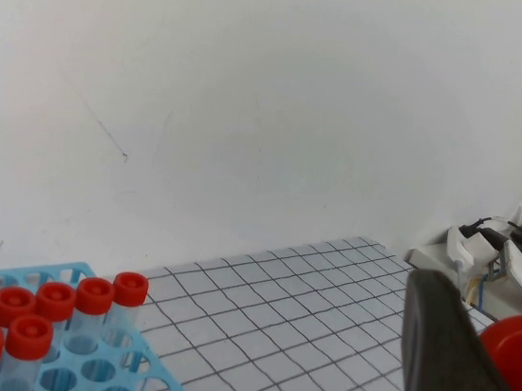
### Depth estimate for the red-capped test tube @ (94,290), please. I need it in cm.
Around 44.2 centimeters

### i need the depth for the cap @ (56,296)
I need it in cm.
Around 41.9 centimeters

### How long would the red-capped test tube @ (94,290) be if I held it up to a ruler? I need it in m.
Around 0.058 meters

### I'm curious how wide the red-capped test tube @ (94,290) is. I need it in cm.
Around 2.3 centimeters

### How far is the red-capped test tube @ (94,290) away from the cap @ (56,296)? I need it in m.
Around 0.030 meters

